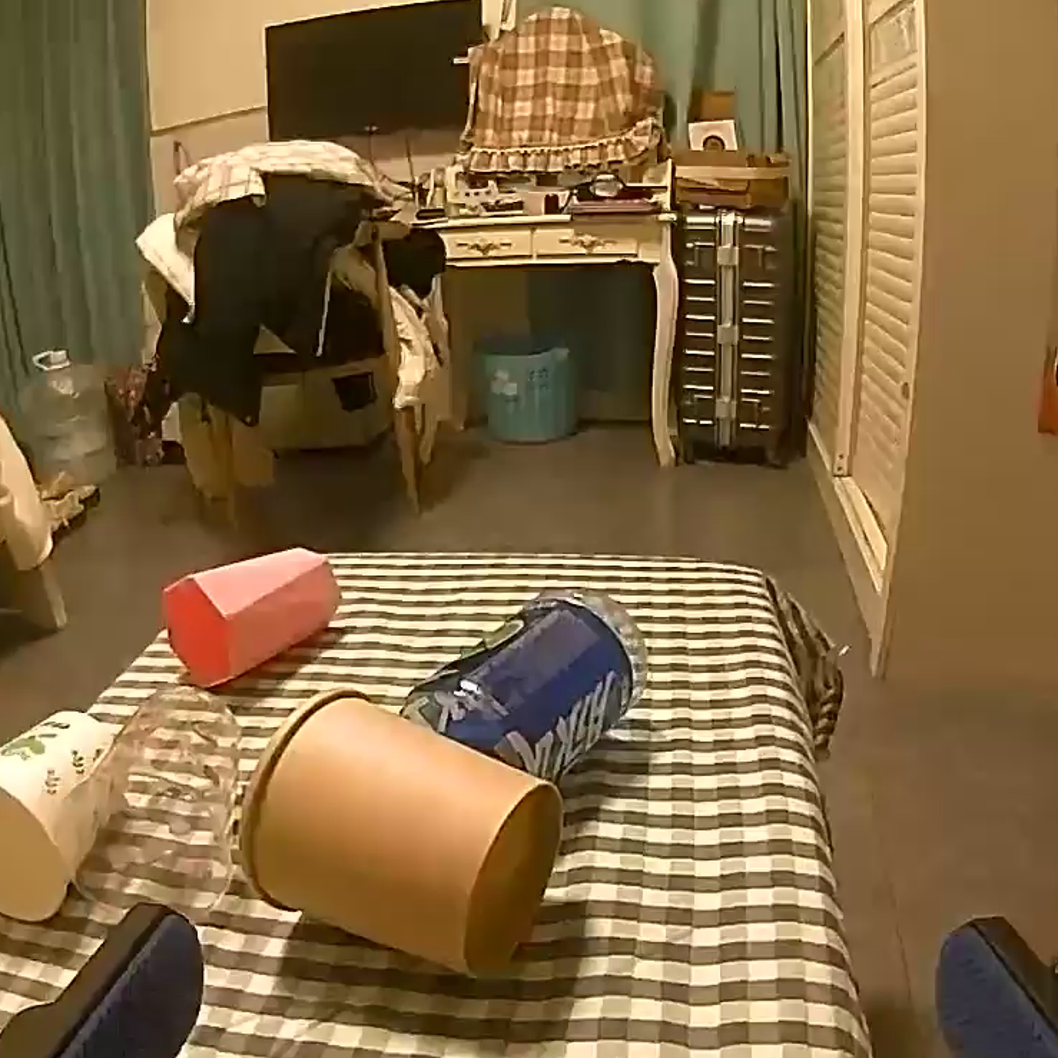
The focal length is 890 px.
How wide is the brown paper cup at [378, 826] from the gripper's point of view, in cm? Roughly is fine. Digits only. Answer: 7
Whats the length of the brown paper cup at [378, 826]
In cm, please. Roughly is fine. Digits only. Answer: 11
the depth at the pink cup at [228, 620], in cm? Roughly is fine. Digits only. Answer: 44
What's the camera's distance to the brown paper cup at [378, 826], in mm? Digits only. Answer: 269
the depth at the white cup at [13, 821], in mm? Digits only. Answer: 290
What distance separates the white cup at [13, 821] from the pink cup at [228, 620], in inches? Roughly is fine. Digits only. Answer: 7
